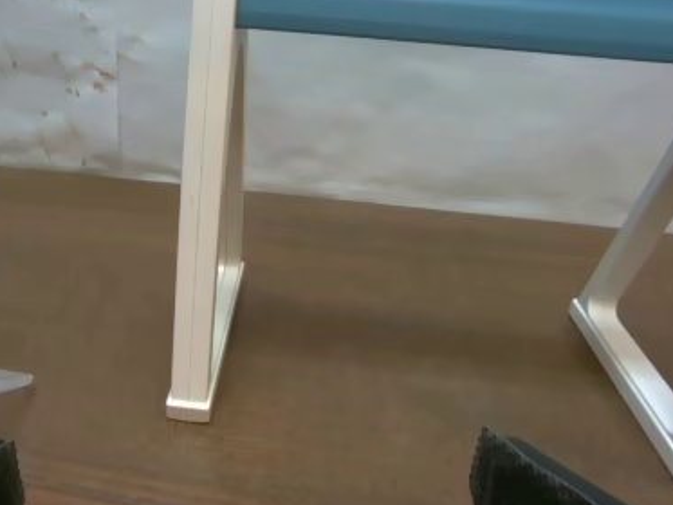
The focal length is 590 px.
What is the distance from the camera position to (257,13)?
28.5cm

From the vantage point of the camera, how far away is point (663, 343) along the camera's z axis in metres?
0.48

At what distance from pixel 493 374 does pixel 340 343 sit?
105 millimetres

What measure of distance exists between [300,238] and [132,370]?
231 mm

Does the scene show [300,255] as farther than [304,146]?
No

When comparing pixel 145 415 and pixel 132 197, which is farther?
pixel 132 197

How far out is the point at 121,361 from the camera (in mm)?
372

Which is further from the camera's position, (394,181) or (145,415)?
(394,181)

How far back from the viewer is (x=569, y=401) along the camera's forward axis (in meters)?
0.41

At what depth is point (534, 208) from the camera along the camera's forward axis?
66.2 cm

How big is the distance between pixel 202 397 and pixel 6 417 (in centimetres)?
11.4

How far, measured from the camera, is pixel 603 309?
1.562 feet

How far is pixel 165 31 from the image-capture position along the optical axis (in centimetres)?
56.8

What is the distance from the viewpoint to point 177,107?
60.1 centimetres

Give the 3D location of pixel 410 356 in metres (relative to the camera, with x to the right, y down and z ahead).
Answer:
(0.050, 0.073, 0.424)

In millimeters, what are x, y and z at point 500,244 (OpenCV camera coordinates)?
(154, -8, 598)

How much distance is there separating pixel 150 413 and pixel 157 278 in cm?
15.2
